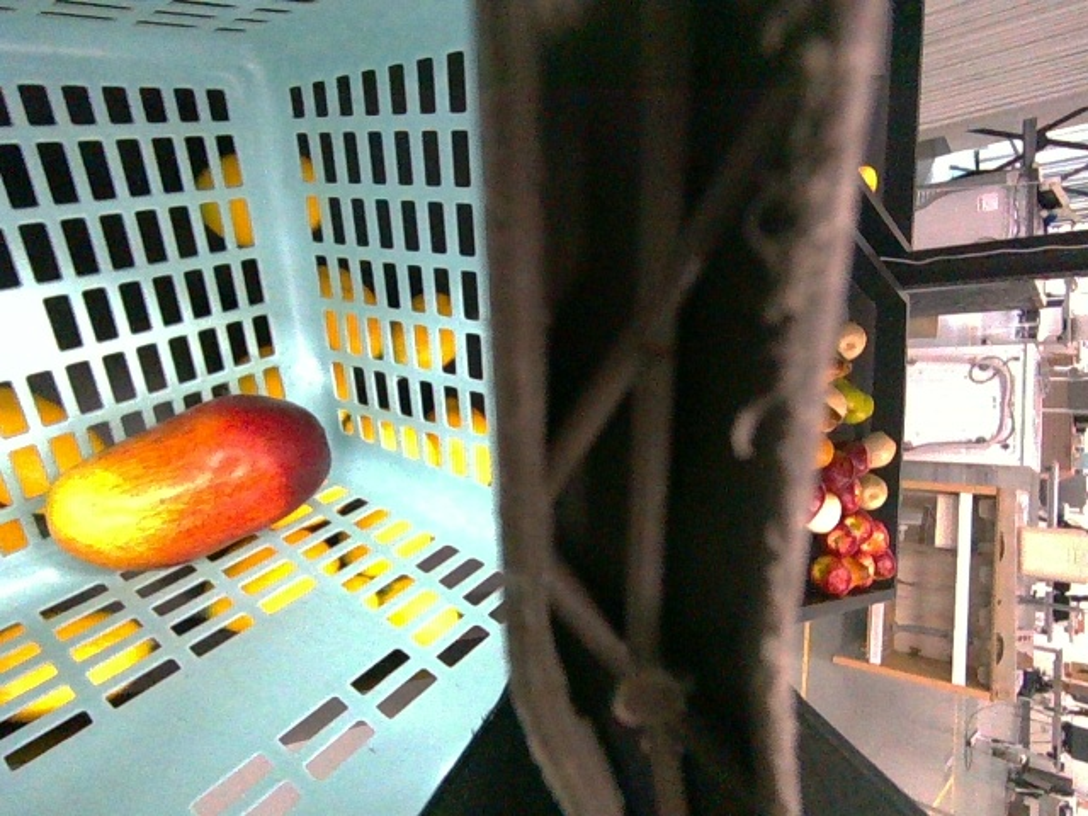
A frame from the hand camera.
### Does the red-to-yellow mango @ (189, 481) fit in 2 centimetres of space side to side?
Nope

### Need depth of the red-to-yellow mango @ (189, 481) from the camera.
25.5 centimetres

